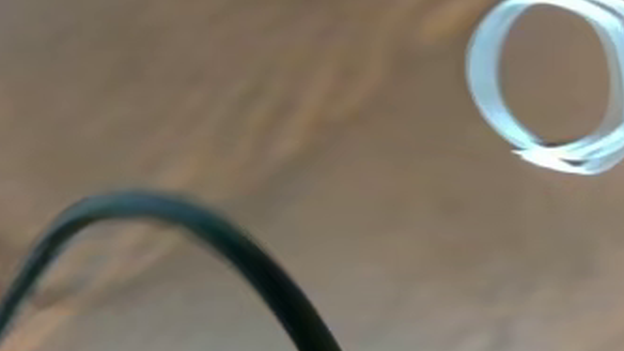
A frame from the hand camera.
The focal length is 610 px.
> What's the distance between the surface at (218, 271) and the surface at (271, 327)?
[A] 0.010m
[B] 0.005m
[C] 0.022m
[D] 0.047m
[D]
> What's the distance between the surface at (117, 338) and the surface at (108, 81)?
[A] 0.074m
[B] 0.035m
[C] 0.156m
[C]
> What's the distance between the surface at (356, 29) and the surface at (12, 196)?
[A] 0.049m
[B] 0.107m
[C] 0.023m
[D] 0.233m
[D]
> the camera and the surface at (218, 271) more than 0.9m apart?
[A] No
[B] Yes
[A]
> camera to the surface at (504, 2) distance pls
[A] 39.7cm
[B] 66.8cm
[A]
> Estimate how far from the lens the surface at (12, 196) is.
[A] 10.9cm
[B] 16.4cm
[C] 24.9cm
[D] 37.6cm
[D]
